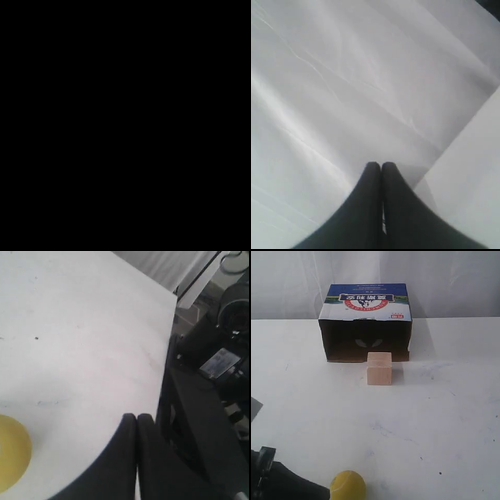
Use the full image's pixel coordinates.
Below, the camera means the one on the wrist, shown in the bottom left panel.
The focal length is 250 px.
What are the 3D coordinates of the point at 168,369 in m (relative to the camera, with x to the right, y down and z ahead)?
(0.073, -0.009, 0.423)

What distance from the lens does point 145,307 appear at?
0.514m

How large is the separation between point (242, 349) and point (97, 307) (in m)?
0.242

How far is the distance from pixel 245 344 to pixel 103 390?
217 mm

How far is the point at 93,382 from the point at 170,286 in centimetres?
146.1

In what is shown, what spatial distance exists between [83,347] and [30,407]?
12.2 cm

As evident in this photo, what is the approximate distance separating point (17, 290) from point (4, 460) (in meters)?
0.272

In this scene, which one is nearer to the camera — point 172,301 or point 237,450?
point 237,450

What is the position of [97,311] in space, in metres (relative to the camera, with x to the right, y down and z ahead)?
(-0.046, -0.109, 0.428)

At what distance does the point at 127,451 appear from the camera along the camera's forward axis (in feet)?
0.279

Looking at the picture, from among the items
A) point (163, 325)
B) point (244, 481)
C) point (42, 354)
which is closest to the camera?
point (42, 354)

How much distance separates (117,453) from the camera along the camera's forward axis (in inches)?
3.28

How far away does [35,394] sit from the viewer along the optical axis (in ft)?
0.908

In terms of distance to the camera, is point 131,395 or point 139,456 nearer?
point 139,456

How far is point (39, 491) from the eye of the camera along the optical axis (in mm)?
222

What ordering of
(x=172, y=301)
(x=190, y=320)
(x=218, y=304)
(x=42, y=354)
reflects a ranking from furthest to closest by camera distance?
(x=190, y=320)
(x=172, y=301)
(x=218, y=304)
(x=42, y=354)

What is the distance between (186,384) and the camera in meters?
0.426

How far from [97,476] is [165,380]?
36.0 centimetres

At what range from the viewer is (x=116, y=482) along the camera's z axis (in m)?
0.068

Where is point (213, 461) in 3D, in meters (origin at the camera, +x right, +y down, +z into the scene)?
(0.145, 0.140, 0.421)

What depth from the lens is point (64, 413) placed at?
0.279 m

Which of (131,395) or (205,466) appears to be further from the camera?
(205,466)

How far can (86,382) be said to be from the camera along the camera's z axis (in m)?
0.320
